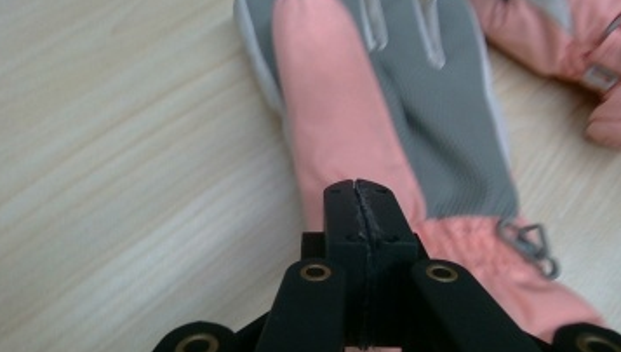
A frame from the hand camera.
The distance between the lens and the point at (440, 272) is 74 millimetres.
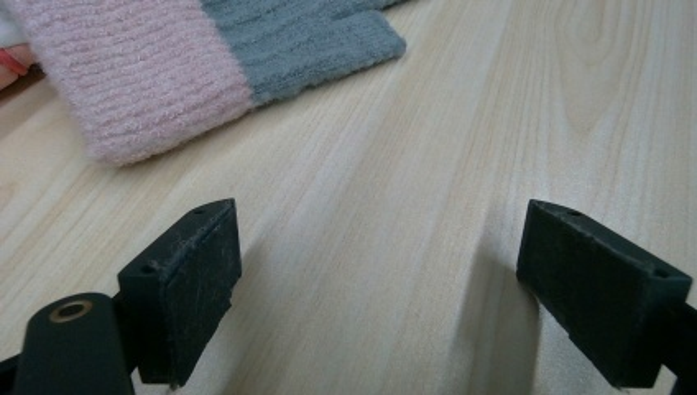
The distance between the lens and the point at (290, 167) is 121 millimetres.
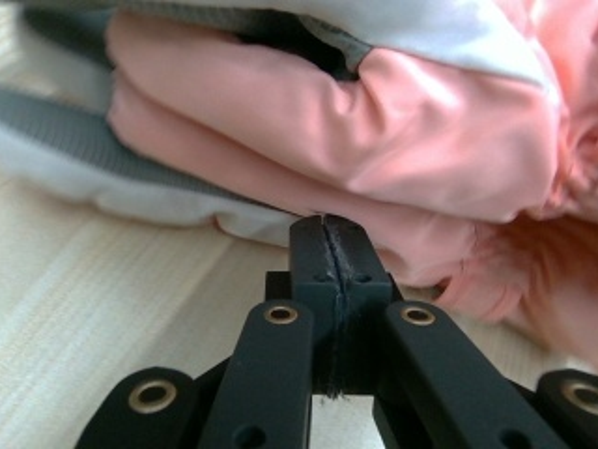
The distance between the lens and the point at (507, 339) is 136 millimetres.
